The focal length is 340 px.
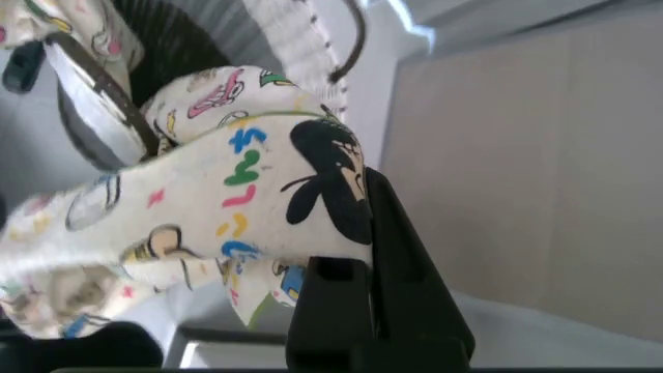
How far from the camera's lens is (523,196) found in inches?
35.75

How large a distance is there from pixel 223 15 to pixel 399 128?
2.470ft

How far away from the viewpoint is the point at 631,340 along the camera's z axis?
745 mm

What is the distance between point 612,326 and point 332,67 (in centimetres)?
86.5

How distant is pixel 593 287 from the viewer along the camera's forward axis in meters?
0.795

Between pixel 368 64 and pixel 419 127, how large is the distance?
11.17 inches

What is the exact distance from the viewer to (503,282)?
0.917m

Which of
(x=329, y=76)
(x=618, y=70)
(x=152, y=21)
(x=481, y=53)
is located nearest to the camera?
(x=329, y=76)

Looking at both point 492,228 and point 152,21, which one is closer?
point 152,21

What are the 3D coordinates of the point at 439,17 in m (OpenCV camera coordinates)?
(0.420, -0.639, 1.255)

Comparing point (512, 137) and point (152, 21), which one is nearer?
point (152, 21)

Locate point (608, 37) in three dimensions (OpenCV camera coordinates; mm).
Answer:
(727, -385, 855)

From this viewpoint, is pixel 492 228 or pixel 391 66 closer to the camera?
pixel 492 228

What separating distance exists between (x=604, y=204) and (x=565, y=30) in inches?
19.82

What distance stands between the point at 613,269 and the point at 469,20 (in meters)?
0.954

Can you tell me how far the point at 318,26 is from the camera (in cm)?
47.6

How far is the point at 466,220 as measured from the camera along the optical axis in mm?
981

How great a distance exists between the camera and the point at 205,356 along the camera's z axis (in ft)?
2.558

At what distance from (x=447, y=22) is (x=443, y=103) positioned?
39.9 centimetres

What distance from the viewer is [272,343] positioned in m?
0.879

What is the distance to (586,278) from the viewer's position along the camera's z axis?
31.69 inches

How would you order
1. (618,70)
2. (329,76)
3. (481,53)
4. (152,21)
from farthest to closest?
(481,53) > (618,70) > (152,21) > (329,76)

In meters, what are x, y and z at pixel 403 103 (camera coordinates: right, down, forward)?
(0.271, -0.301, 1.210)
